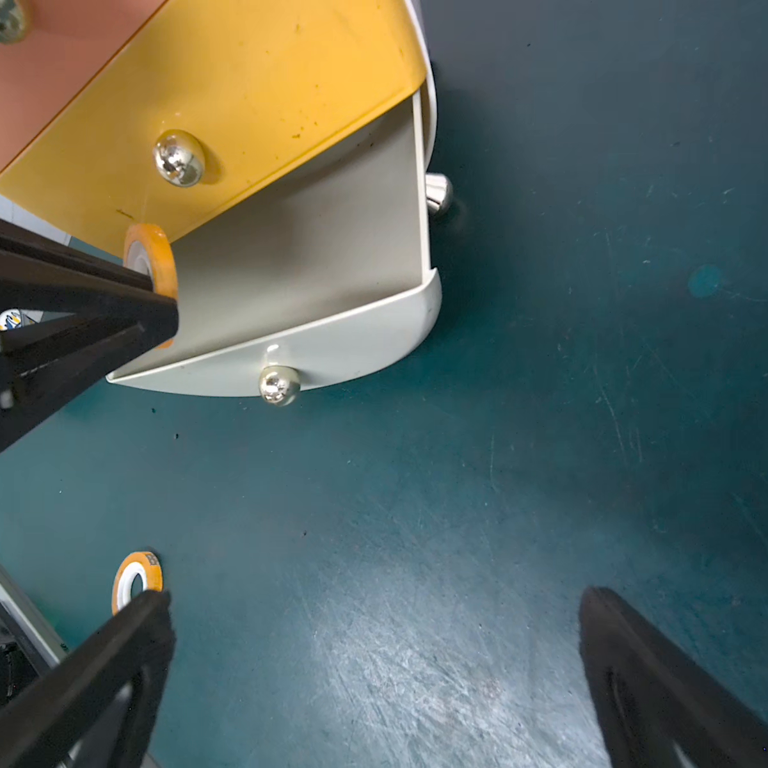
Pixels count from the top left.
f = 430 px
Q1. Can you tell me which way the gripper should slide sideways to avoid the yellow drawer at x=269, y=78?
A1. right

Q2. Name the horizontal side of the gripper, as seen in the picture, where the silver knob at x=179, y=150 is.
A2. left

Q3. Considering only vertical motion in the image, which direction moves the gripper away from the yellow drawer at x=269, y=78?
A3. down

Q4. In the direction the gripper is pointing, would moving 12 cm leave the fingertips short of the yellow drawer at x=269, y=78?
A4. yes

